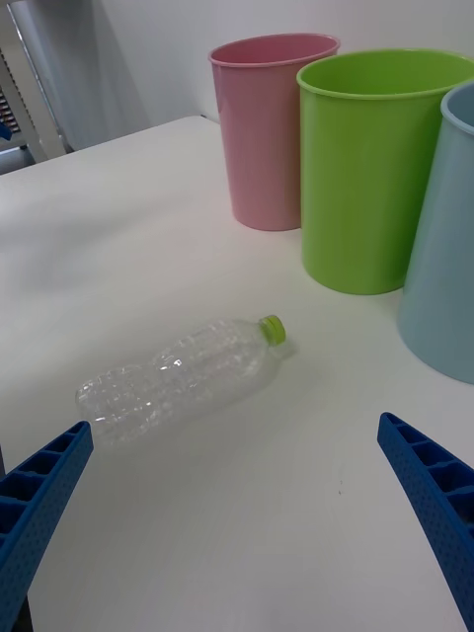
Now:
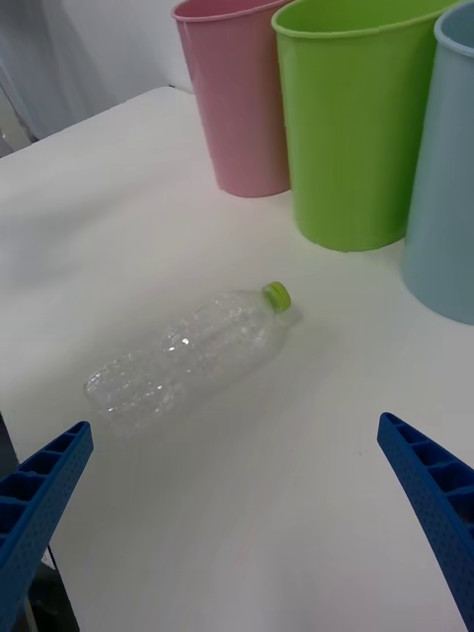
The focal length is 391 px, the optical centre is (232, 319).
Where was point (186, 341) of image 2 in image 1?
[178, 362]
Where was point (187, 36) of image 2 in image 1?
[219, 78]
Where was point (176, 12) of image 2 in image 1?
[212, 56]
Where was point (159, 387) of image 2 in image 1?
[148, 404]
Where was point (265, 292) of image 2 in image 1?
[261, 324]
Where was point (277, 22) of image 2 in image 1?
[302, 77]
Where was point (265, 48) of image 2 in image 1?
[289, 97]
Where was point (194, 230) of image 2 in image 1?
[204, 256]
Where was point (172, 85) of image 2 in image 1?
[204, 115]
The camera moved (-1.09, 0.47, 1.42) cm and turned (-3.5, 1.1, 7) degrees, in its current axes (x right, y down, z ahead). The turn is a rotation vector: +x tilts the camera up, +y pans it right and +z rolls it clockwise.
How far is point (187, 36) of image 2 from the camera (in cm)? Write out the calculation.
Same point in image 1: (219, 78)
Lens distortion: too large to triangulate
Estimated depth ≈ 43.4 cm
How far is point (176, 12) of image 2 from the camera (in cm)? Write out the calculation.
Same point in image 1: (212, 56)
Lens distortion: too large to triangulate
Estimated depth ≈ 45.9 cm
